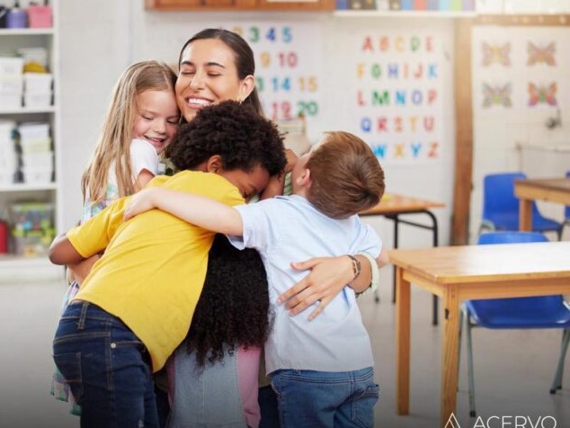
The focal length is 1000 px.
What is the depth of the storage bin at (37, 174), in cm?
705.5
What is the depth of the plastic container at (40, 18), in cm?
695.3
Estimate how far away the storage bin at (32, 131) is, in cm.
697.7
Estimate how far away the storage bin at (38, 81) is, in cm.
696.9
